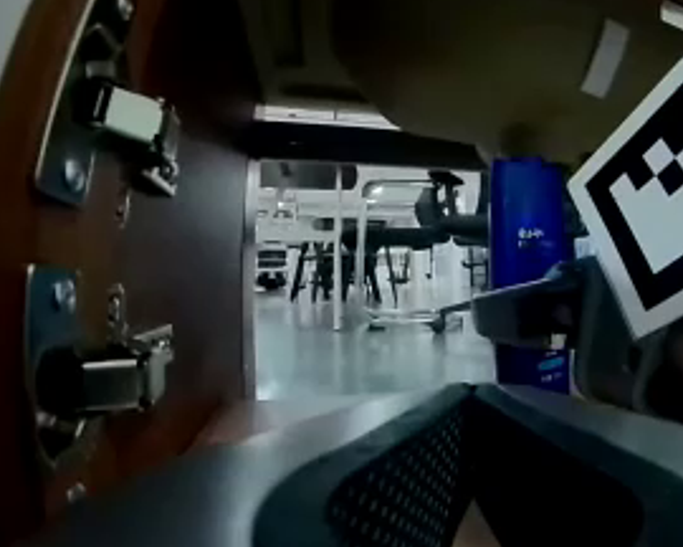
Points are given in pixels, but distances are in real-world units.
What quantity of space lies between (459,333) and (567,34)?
1334 mm

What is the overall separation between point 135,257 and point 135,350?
70 millimetres

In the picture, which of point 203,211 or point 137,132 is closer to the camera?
point 137,132

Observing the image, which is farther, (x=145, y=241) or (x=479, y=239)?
(x=479, y=239)

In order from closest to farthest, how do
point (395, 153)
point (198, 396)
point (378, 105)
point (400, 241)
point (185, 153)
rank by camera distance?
point (185, 153) → point (198, 396) → point (378, 105) → point (395, 153) → point (400, 241)

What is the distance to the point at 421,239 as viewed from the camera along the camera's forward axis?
1639 millimetres

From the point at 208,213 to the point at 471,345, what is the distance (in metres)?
1.077

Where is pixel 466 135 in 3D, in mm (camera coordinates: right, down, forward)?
(112, -127, 323)

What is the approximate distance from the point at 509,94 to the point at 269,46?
24.8cm

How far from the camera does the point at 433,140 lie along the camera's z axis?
0.451 metres

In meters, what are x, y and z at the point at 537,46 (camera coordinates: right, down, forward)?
(0.129, -0.157, 0.209)

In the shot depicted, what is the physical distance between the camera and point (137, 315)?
181 mm

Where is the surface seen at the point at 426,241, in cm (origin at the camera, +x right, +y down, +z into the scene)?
(36.5, -13.4, 164.8)

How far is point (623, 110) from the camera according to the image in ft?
0.787

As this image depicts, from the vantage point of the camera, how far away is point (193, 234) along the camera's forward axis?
0.262m

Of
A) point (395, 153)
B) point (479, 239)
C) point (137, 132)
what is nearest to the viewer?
point (137, 132)

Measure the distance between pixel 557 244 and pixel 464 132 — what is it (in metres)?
0.159

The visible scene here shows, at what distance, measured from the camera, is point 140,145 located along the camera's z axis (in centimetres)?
11.7

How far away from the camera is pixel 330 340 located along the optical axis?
145.3 cm

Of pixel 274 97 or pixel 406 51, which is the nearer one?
pixel 406 51

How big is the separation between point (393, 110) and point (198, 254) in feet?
0.656

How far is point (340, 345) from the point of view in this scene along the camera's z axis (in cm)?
136.0

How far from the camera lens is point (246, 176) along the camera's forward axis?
43.7 cm
